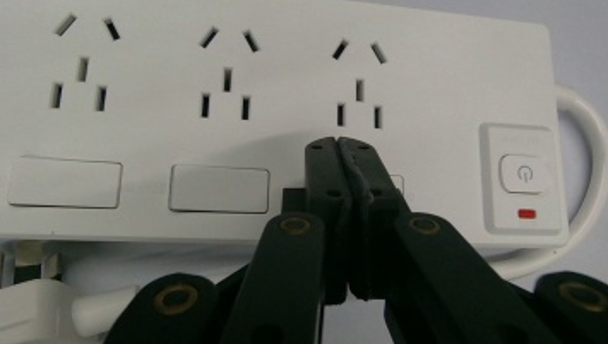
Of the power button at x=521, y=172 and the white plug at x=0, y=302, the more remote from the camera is the power button.
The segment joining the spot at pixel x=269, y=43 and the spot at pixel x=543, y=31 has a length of 104 mm.
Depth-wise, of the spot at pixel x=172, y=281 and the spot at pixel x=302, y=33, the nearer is the spot at pixel x=172, y=281.
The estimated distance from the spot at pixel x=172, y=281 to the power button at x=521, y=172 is 117 mm.
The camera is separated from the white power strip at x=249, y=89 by 120 mm.
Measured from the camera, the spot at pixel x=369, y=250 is 78 mm away.
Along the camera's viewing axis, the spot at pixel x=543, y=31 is 138 mm out.
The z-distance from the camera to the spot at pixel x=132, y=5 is 120 mm.
